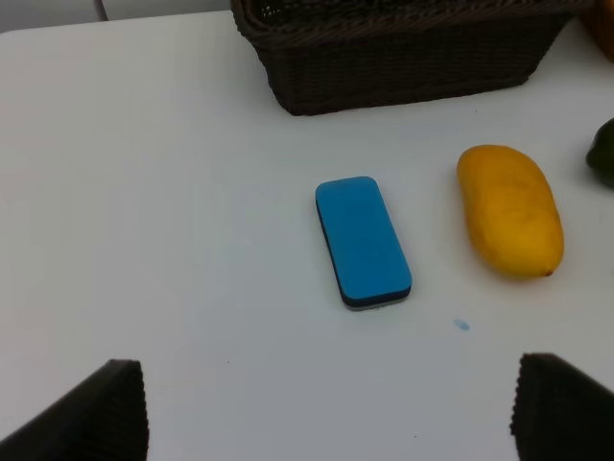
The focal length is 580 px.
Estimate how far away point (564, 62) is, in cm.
54.4
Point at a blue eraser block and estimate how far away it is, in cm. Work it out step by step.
Position in the image: (371, 269)
Edges: (329, 250), (395, 232)
Span in the image = √((395 − 329)² + (250 − 232)²) = 68 px
Actual span ≈ 5.0 cm
Depth = focal length × actual span ÷ span in the image = 580 × 5.0 ÷ 68 = 42.6 cm
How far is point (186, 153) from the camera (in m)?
0.50
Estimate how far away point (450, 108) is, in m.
0.52
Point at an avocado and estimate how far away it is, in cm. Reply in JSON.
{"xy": [600, 158], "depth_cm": 44.1}
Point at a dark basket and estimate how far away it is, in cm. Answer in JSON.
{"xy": [333, 55], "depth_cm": 46.5}
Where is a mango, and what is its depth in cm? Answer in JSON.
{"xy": [514, 228], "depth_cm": 38.2}
